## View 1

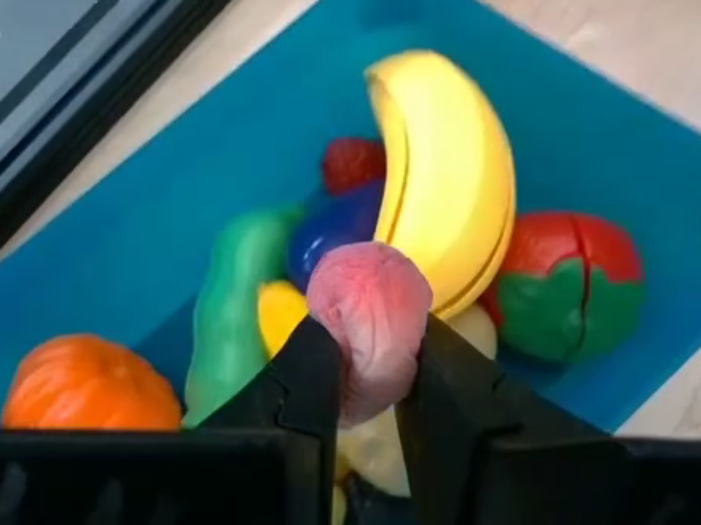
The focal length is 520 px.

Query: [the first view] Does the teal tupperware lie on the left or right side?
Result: right
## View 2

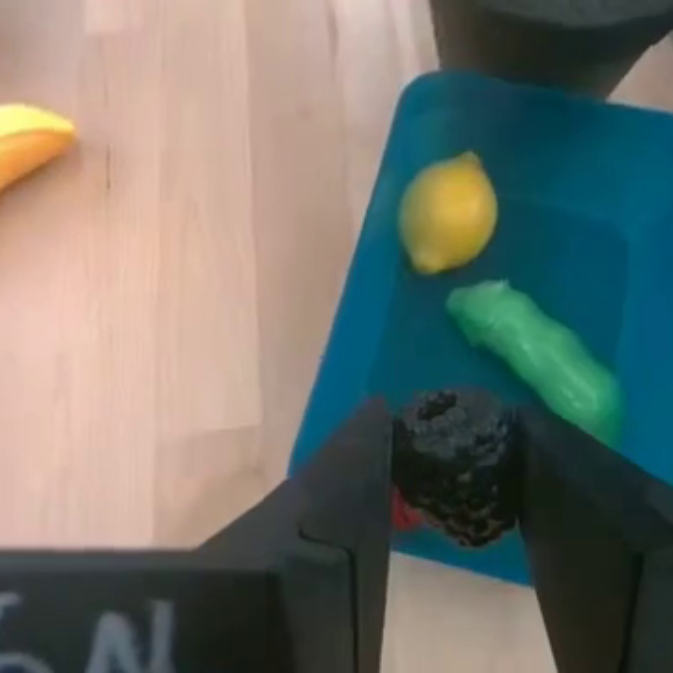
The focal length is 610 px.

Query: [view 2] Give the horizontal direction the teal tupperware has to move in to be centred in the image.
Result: left
